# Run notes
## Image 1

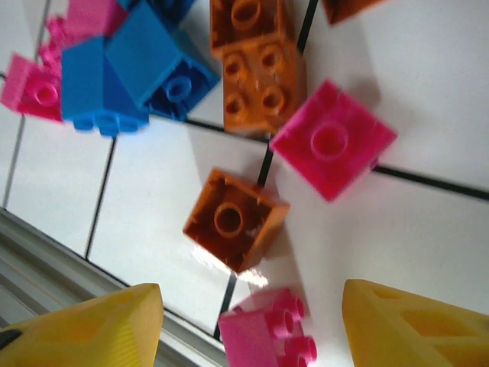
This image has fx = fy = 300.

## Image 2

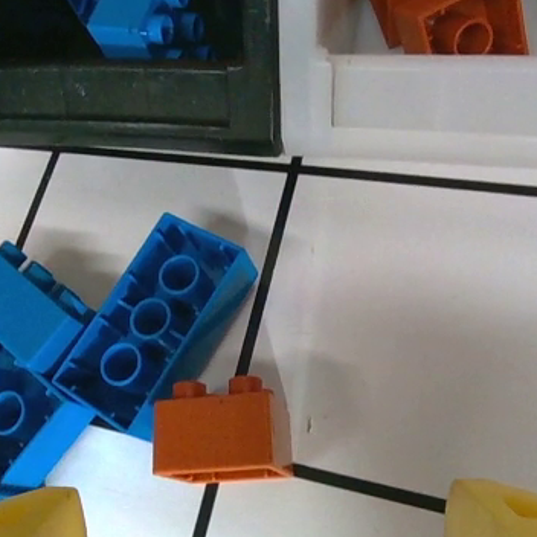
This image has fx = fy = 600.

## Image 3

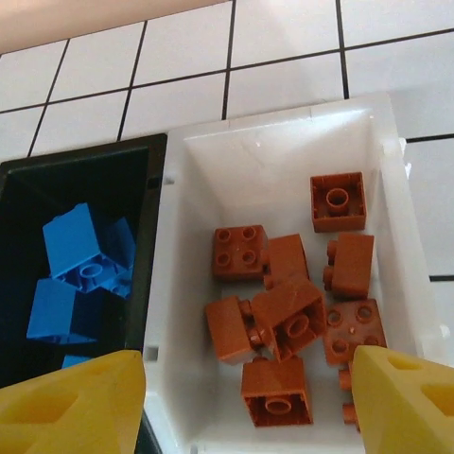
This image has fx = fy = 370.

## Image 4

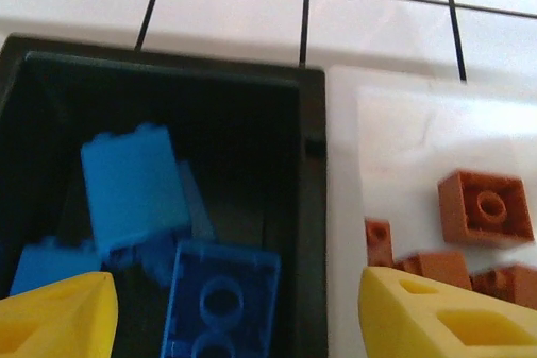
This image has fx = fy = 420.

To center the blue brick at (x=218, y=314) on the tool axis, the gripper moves 0.004 m left and 0.031 m down.
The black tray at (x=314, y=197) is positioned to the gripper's right.
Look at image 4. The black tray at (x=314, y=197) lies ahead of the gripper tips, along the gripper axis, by 0.043 m.
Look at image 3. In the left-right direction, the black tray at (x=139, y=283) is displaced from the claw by 0.050 m left.
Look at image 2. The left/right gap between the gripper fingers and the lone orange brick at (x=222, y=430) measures 0.009 m left.
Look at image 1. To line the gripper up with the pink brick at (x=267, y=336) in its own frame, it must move 0.024 m down.
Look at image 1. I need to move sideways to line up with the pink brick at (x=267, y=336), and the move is 0.006 m right.
